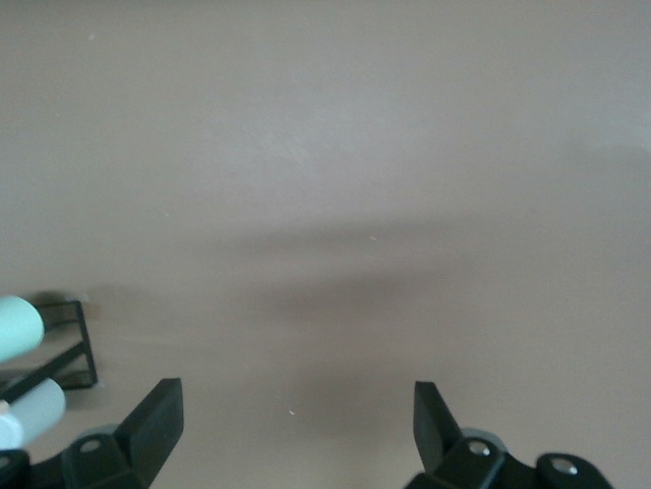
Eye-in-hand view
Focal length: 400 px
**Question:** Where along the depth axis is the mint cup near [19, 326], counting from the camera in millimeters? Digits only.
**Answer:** 461

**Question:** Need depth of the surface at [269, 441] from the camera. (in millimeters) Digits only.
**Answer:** 606

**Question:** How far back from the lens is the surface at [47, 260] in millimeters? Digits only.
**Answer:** 551

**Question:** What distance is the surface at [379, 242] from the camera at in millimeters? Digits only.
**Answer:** 561

